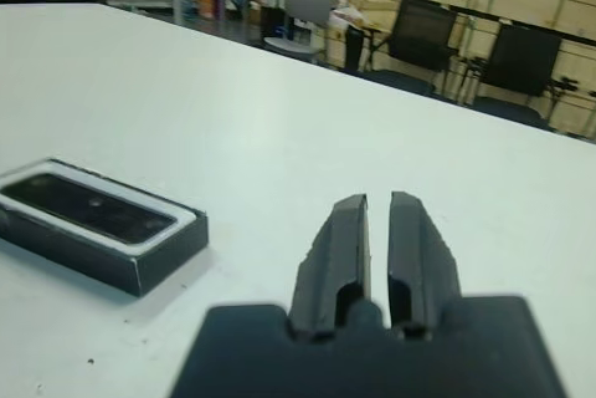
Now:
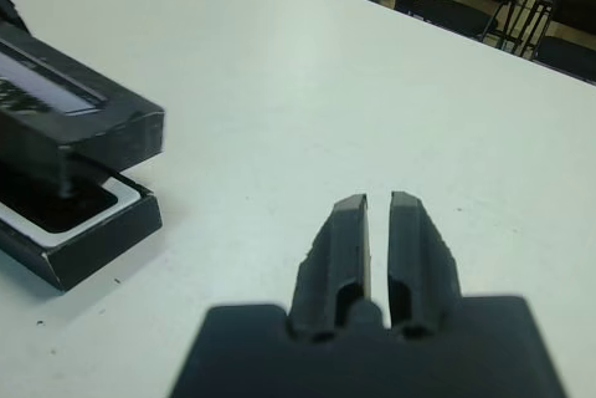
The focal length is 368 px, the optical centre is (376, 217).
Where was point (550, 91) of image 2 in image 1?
[496, 131]
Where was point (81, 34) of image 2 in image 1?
[86, 102]
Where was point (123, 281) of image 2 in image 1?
[188, 286]
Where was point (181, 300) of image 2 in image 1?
[241, 297]
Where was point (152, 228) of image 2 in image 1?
[202, 245]
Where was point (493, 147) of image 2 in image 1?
[462, 173]
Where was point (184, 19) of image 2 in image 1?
[176, 88]
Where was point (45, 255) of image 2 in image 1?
[134, 260]
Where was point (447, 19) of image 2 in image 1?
[391, 86]
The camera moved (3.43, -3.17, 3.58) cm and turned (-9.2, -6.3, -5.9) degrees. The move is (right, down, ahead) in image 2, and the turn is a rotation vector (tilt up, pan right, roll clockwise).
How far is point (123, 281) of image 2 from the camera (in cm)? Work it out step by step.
Same point in image 1: (188, 286)
Lens distortion: small
With the camera's turn undone = (188, 286) rotated by (9.2, 6.3, 5.9) degrees = (236, 208)
Shift in x = 236 − 123 = 113 px
Pixels from centre = 236 − 376 = -140 px
Depth = (focal length × move right − pixels from centre × move ahead) / shift = (368 × 3.43 − (-140) × 3.58) / 113 = (1262.24 − (-501.2)) / 113 = 1763.44 / 113 = 15.6 cm
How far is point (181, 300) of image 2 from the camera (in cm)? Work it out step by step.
Same point in image 1: (241, 297)
Lens distortion: small
With the camera's turn undone = (241, 297) rotated by (9.2, 6.3, 5.9) degrees = (283, 224)
Shift in x = 283 − 181 = 102 px
Pixels from centre = 283 − 376 = -93 px
Depth = (focal length × move right − pixels from centre × move ahead) / shift = (368 × 3.43 − (-93) × 3.58) / 102 = (1262.24 − (-332.94)) / 102 = 1595.18 / 102 = 15.6 cm
